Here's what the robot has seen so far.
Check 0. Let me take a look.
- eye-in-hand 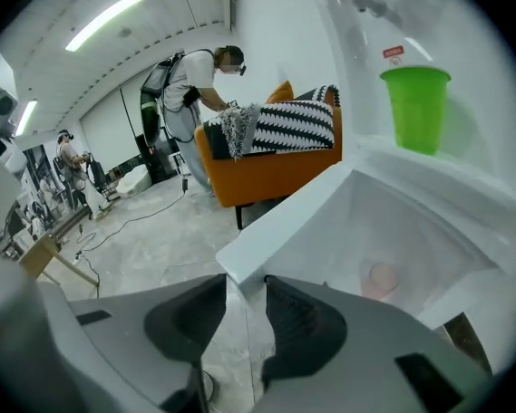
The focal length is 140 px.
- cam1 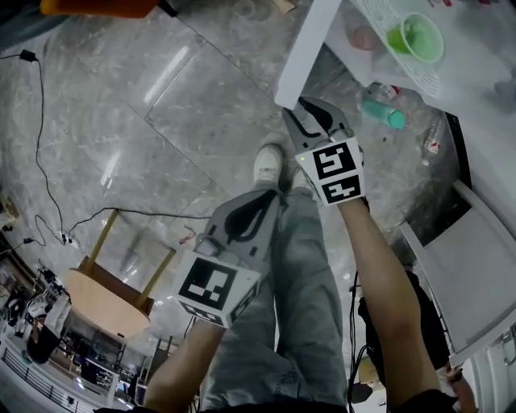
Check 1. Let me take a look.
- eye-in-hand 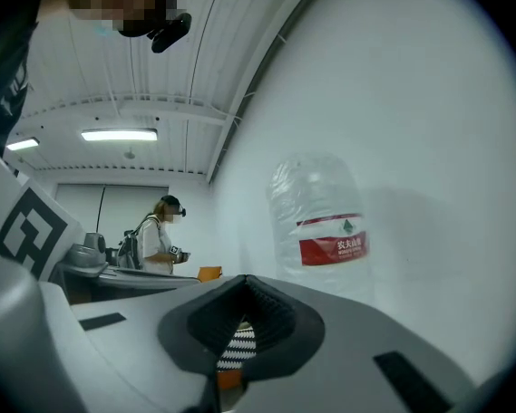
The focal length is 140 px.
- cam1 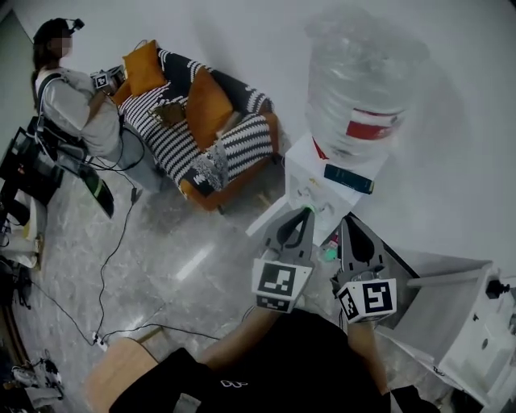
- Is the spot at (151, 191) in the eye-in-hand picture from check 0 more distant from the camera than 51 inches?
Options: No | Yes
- Yes
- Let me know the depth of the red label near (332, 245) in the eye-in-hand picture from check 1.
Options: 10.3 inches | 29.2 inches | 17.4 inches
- 10.3 inches
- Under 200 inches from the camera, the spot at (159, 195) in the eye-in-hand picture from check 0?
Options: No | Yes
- Yes
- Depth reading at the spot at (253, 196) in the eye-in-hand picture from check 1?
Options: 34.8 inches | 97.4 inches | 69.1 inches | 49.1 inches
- 49.1 inches
